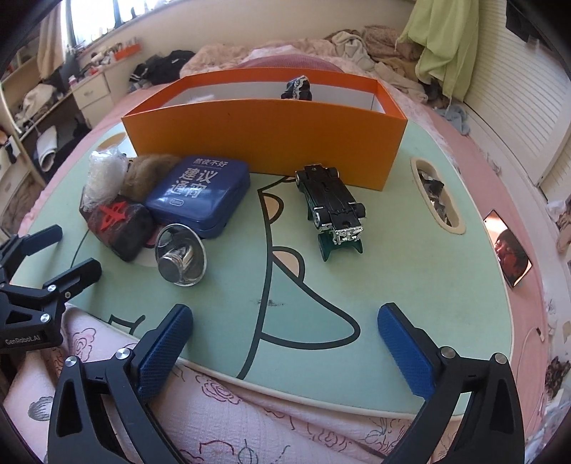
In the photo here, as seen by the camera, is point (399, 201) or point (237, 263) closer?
point (237, 263)

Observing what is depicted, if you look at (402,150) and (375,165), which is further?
(402,150)

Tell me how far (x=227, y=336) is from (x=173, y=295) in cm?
3.8

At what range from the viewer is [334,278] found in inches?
4.48

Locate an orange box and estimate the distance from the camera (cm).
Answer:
[271, 139], 13.3 cm

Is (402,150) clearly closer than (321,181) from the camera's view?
No

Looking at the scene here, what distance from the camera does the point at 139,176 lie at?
0.12m

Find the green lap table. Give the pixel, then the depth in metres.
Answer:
[392,256], 0.121 metres

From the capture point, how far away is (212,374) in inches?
3.33

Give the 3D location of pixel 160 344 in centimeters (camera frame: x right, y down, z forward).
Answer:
(-4.8, 3.9, 6.8)

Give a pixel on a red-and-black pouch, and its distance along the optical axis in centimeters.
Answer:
(119, 223), 10.6 centimeters

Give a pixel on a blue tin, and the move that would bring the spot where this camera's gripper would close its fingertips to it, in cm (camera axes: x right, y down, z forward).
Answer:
(200, 195), offset (-5.2, -6.5, -0.6)

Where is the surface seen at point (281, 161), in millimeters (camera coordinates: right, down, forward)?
(-3, -58, 148)

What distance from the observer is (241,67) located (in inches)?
11.79

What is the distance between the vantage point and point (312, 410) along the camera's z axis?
77mm

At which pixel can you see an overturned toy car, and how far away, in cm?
(330,211), 11.0 cm

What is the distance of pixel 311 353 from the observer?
9.2 cm

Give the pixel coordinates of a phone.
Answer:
(508,248)

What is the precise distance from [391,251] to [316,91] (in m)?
0.18

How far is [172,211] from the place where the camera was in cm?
11.7

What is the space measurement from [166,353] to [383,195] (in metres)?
0.16

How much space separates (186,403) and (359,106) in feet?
0.88

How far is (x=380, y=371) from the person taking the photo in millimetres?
85
